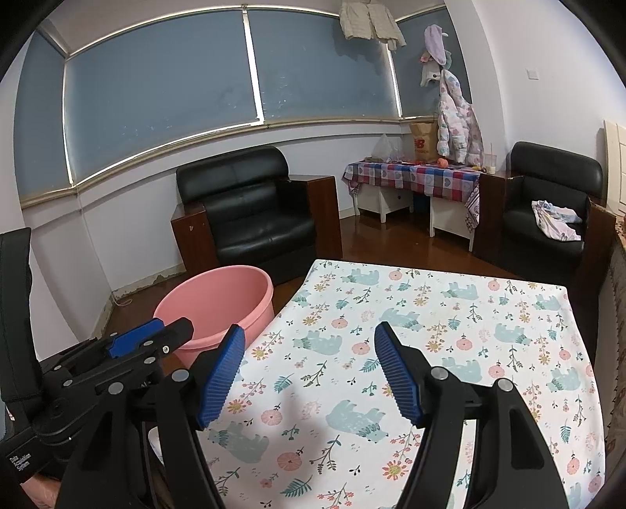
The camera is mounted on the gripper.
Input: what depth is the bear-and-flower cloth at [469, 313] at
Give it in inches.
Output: 12 in or so.
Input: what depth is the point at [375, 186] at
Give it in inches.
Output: 77 in or so.
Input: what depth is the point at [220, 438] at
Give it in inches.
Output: 8 in or so.
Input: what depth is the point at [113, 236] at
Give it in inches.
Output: 53 in or so.
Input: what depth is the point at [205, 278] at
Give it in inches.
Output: 18 in or so.
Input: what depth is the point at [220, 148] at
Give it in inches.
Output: 60 in or so.
